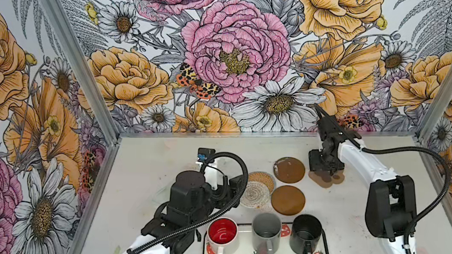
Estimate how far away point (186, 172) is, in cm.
64.6
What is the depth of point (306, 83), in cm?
111.6
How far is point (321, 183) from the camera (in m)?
1.11
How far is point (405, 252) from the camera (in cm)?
68.5
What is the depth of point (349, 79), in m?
1.11
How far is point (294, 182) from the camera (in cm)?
111.0
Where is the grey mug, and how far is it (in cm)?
(266, 227), 86.2 cm
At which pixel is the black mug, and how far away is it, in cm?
(306, 232), 94.8 cm
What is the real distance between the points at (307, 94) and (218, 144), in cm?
37.6
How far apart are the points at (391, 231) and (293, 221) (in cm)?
27.2
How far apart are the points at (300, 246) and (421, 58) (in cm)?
71.9
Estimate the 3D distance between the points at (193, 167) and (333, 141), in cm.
51.4
